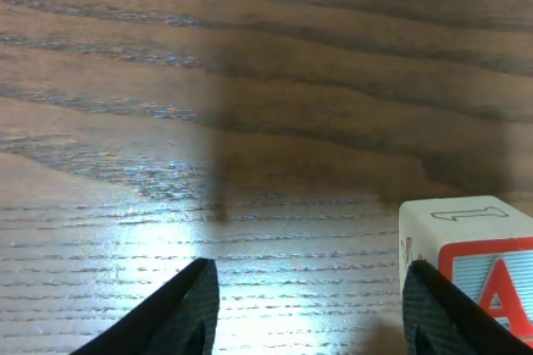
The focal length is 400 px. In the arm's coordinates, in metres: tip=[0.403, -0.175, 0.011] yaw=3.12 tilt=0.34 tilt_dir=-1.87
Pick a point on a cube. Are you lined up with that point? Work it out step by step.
Cube: pixel (500, 284)
Where the gripper would land: (298, 247)
Offset right in the picture ≈ 0.043 m
Offset up in the picture ≈ 0.003 m
Picture right, in the arm's axes = (cos(yaw), sin(yaw)) = (cos(3.12), sin(3.12)) = (-1.000, 0.022)
Picture up, in the arm's axes = (-sin(yaw), cos(yaw)) = (-0.022, -1.000)
Move = offset right * picture right + offset up * picture up = 0.043 * (-1.000, 0.022) + 0.003 * (-0.022, -1.000) = (-0.043, -0.002) m
Goal = tip + move = (0.403, -0.175) + (-0.043, -0.002) = (0.360, -0.177) m
Length of the move = sqrt((-0.043)^2 + (-0.002)^2) = 0.043 m
Lined up (within 0.02 m)? 0.043 >= 0.02, so no
